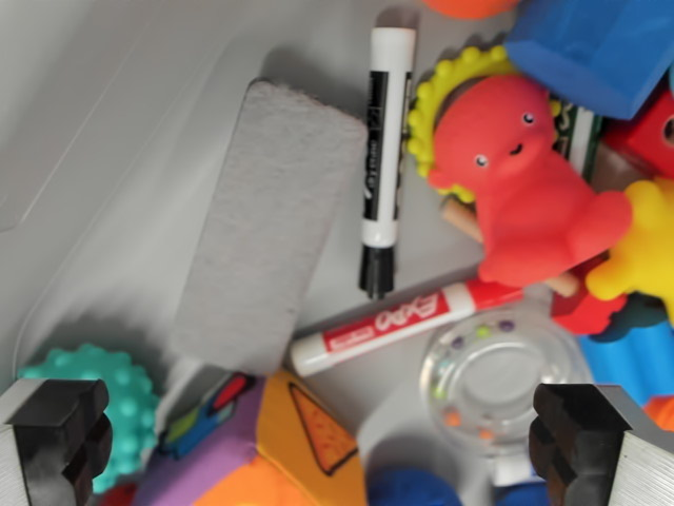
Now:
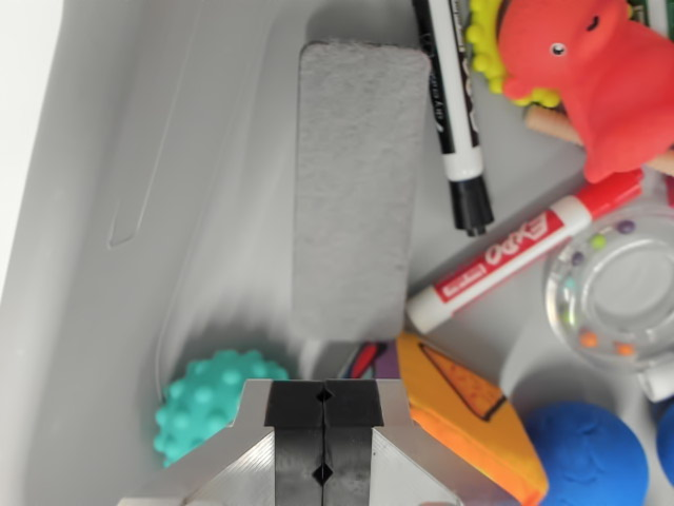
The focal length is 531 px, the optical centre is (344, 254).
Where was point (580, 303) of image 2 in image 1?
[451, 383]
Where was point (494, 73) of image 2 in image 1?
[424, 158]
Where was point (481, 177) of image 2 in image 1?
[392, 249]
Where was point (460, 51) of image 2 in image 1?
[403, 132]
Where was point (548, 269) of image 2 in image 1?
[430, 345]
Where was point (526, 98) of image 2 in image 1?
[446, 189]
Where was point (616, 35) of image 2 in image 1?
[534, 162]
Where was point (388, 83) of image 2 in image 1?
[324, 140]
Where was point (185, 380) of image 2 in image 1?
[43, 367]
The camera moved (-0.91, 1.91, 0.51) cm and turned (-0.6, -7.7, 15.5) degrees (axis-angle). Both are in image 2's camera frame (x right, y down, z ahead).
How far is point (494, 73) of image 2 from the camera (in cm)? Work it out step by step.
In image 1: (424, 158)
Lens distortion: small
Without the rotation = (424, 158) rotated by (0.6, 7.7, -15.5) degrees = (468, 121)
Disparity in y = 121 − 73 = 48 px
Pixels from centre = 121 − 254 = -133 px
Depth = (focal length × move down − pixels from centre × move ahead) / disparity = (531 × 1.91 − (-133) × 0.51) / 48 = (1014.21 − (-67.83)) / 48 = 1082.04 / 48 = 22.5 cm
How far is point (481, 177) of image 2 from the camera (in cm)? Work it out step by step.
In image 1: (392, 249)
Lens distortion: small
Without the rotation = (392, 249) rotated by (0.6, 7.7, -15.5) degrees = (460, 221)
Disparity in y = 221 − 177 = 44 px
Pixels from centre = 221 − 254 = -33 px
Depth = (focal length × move down − pixels from centre × move ahead) / disparity = (531 × 1.91 − (-33) × 0.51) / 44 = (1014.21 − (-16.83)) / 44 = 1031.04 / 44 = 23.4 cm
